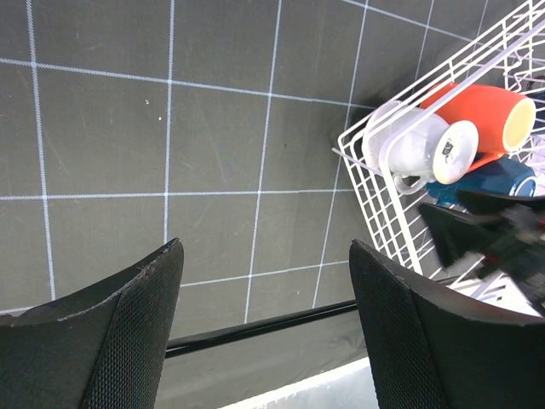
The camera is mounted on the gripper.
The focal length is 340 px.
[request] Which lateral direction should the end effector move to line up with the white mug @ (438, 151)?
[reply] right
[request] Should the blue mug @ (504, 176) be moved right in order to line up with the stationary gripper?
[reply] no
[request] Which side should the gripper move toward to increase its distance from the dish rack @ (502, 57)?
[reply] left
